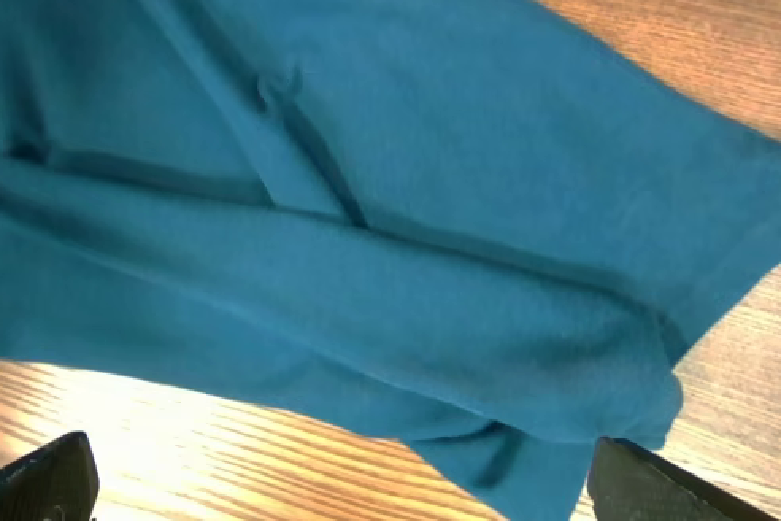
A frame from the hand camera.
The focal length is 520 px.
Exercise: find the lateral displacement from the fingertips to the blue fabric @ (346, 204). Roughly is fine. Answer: 5 millimeters to the left
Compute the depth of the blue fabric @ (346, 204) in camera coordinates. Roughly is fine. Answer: 290 millimeters
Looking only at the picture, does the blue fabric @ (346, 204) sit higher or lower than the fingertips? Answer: higher
